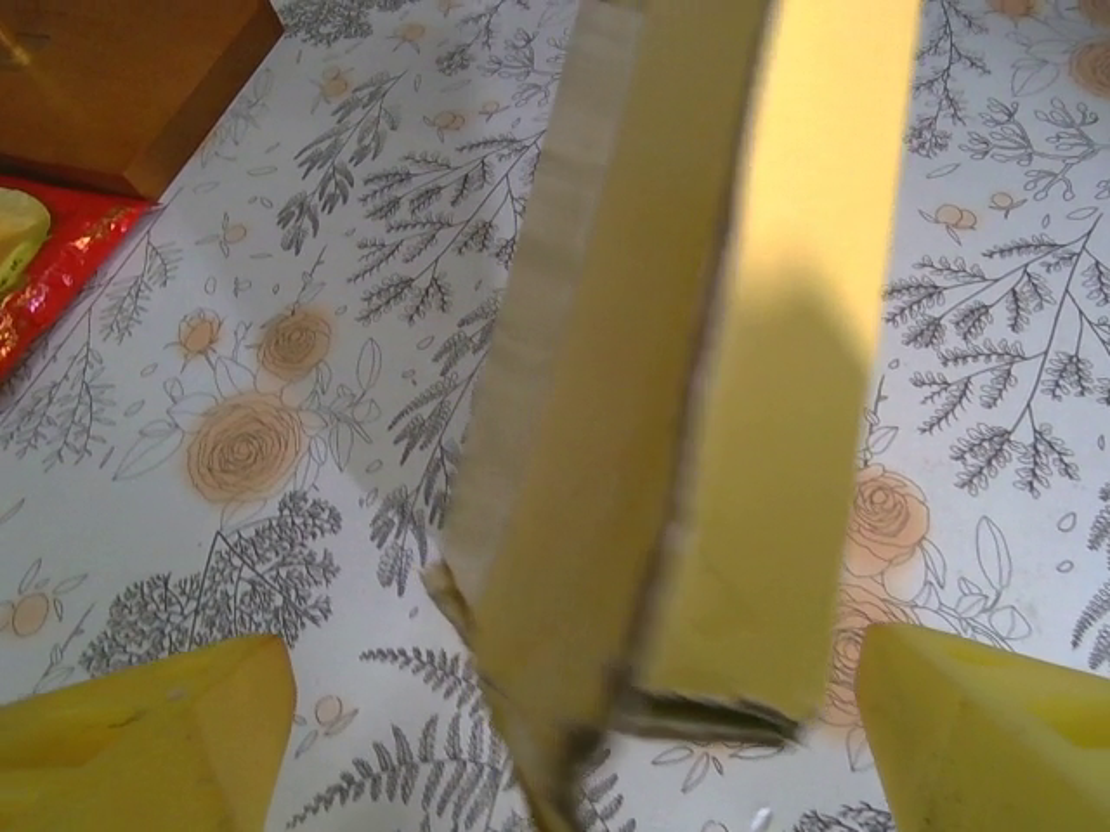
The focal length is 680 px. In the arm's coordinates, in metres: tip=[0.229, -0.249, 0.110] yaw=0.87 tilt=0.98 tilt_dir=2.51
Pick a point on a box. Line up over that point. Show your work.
Box: at (117, 87)
Spot straight below the gripper: (614, 728)
Offset right in the image ≈ -0.202 m
Offset up in the image ≈ 0.256 m
Image right, in the arm's axes = (cos(yaw), sin(yaw)) = (cos(0.87), sin(0.87)) = (0.645, 0.764)
Image up, in the arm's axes = (-sin(yaw), cos(yaw)) = (-0.764, 0.645)
Move = offset right × image right + offset up × image up = -0.202 × (0.645, 0.764) + 0.256 × (-0.764, 0.645) = (-0.326, 0.011) m
Goal = tip + move = (0.229, -0.249) + (-0.326, 0.011) = (-0.097, -0.238) m
Length of the move = √((-0.326)² + 0.011²) = 0.326 m
Lined up already (within 0.02 m)? 0.326 ≥ 0.02, so no
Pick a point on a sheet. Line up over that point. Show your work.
Sheet: at (233, 434)
Spot straight below the gripper: (614, 728)
Offset right in the image ≈ -0.123 m
Offset up in the image ≈ 0.093 m
Image right, in the arm's axes = (cos(yaw), sin(yaw)) = (cos(0.87), sin(0.87)) = (0.645, 0.764)
Image up, in the arm's axes = (-sin(yaw), cos(yaw)) = (-0.764, 0.645)
Move = offset right × image right + offset up × image up = -0.123 × (0.645, 0.764) + 0.093 × (-0.764, 0.645) = (-0.150, -0.034) m
Goal = tip + move = (0.229, -0.249) + (-0.150, -0.034) = (0.079, -0.283) m
Length of the move = √((-0.150)² + (-0.034)²) = 0.154 m
Lined up already (within 0.02 m)? 0.154 ≥ 0.02, so no
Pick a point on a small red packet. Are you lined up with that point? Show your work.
Small red packet: at (91, 224)
Spot straight below the gripper: (614, 728)
Offset right in the image ≈ -0.193 m
Offset up in the image ≈ 0.181 m
Image right, in the arm's axes = (cos(yaw), sin(yaw)) = (cos(0.87), sin(0.87)) = (0.645, 0.764)
Image up, in the arm's axes = (-sin(yaw), cos(yaw)) = (-0.764, 0.645)
Move = offset right × image right + offset up × image up = -0.193 × (0.645, 0.764) + 0.181 × (-0.764, 0.645) = (-0.263, -0.031) m
Goal = tip + move = (0.229, -0.249) + (-0.263, -0.031) = (-0.034, -0.280) m
Length of the move = √((-0.263)² + (-0.031)²) = 0.265 m
Lined up (within 0.02 m)? 0.265 ≥ 0.02, so no
